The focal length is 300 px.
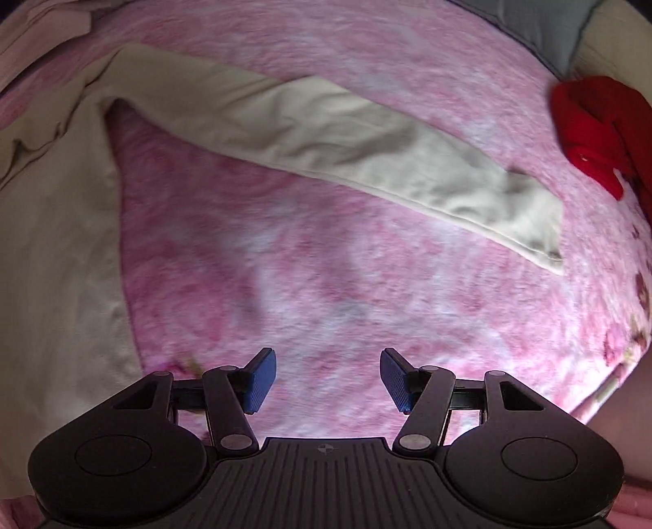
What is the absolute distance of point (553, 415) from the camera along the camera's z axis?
0.055 meters

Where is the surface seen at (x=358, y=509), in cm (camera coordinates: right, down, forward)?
(0.6, 3.7, 4.0)

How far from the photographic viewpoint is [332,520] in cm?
3.7

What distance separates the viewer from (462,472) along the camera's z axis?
0.045 m

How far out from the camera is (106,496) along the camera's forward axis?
3.3cm

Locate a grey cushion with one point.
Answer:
(529, 24)

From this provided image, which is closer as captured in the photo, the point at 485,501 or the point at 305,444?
the point at 485,501

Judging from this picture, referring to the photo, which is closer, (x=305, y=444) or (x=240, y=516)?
(x=240, y=516)

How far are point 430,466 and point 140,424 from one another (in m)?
0.064

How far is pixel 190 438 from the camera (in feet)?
0.179

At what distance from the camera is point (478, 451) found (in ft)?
0.162

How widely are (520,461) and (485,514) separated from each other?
16mm

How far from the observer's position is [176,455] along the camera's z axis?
0.159 feet

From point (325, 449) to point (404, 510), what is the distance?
0.022 metres

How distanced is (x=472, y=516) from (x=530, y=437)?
27mm

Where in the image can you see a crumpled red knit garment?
(590,134)

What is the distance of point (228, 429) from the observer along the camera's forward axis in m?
0.061

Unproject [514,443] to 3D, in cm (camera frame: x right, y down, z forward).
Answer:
(4.1, 3.5, 4.9)
